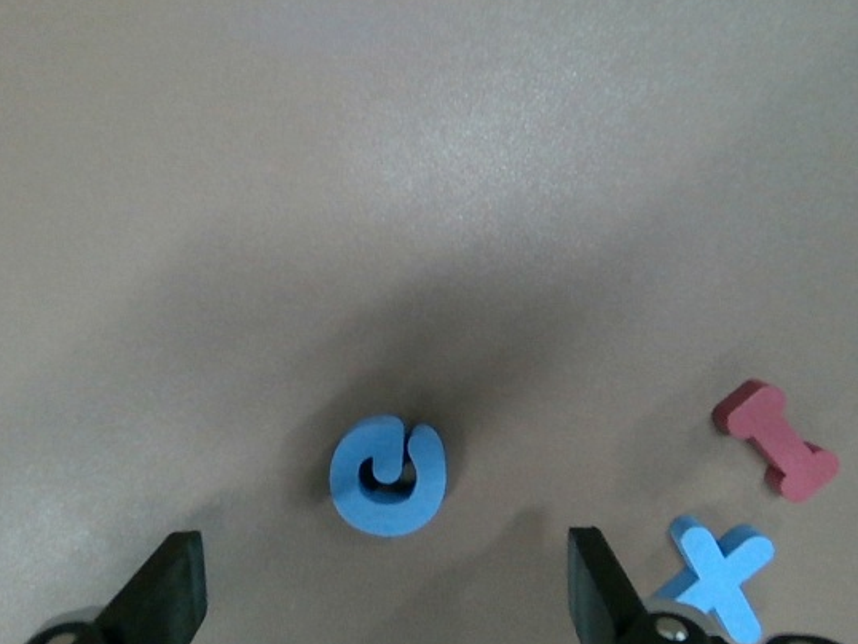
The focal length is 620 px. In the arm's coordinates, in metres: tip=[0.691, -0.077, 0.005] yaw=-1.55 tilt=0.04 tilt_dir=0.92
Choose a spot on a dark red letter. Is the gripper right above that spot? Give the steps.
Dark red letter: pixel (775, 439)
Going straight down, the gripper lands at: (387, 533)
Offset right in the image ~ 0.104 m
Offset up in the image ~ 0.025 m
Image right, in the arm's axes = (cos(yaw), sin(yaw)) = (cos(-1.55), sin(-1.55)) = (0.021, -1.000)
Image up, in the arm's axes = (-sin(yaw), cos(yaw)) = (1.000, 0.021)
Move = offset right * image right + offset up * image up = 0.104 * (0.021, -1.000) + 0.025 * (1.000, 0.021) = (0.027, -0.103) m
New position = tip + move = (0.691, -0.077) + (0.027, -0.103) = (0.718, -0.180) m
Distance to move = sqrt(0.027**2 + (-0.103)**2) = 0.106 m
Lined up (within 0.02 m)? 0.106 >= 0.02, so no
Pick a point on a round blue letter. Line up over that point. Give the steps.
Round blue letter: pixel (388, 475)
Going straight down, the gripper lands at: (387, 533)
Offset right in the image ~ 0.001 m
Offset up in the image ~ 0.016 m
Image right, in the arm's axes = (cos(yaw), sin(yaw)) = (cos(-1.55), sin(-1.55)) = (0.021, -1.000)
Image up, in the arm's axes = (-sin(yaw), cos(yaw)) = (1.000, 0.021)
Move = offset right * image right + offset up * image up = 0.001 * (0.021, -1.000) + 0.016 * (1.000, 0.021) = (0.016, -0.001) m
New position = tip + move = (0.691, -0.077) + (0.016, -0.001) = (0.707, -0.078) m
Distance to move = sqrt(0.016**2 + (-0.001)**2) = 0.016 m
Lined up before moving (within 0.02 m)? 0.016 < 0.02, so yes
